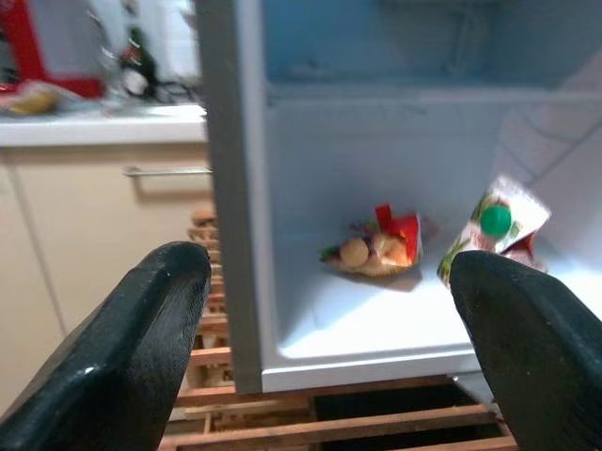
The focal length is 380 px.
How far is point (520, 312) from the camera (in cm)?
7.2
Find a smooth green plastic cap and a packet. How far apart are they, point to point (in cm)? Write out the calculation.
Smooth green plastic cap: pixel (496, 218), depth ≈ 33.5 cm
Packet: pixel (389, 246), depth ≈ 37.8 cm
Difference in the image plane ≈ 8.9 cm
Depth difference = 37.8 − 33.5 = 4.3 cm
Distance = √(difference in the image plane² + depth difference²) = √(8.9² + 4.3²) = 9.9 cm
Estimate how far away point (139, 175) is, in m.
0.655
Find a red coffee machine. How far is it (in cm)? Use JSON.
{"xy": [51, 35], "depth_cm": 85.8}
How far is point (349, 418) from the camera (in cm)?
33.7
